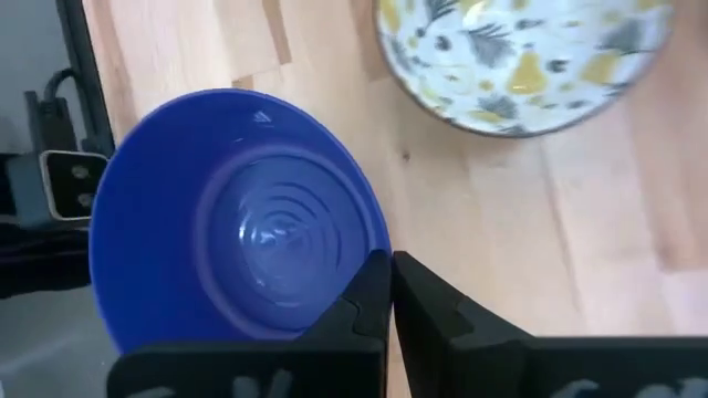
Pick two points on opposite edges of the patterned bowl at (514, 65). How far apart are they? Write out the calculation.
Real span ~ 10.3 cm
Opposite edges: (392, 68), (645, 68)
Apparent span = 645 - 392 = 253 px
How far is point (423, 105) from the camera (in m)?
0.160
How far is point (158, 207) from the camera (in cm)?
14.5
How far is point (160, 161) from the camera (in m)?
0.138
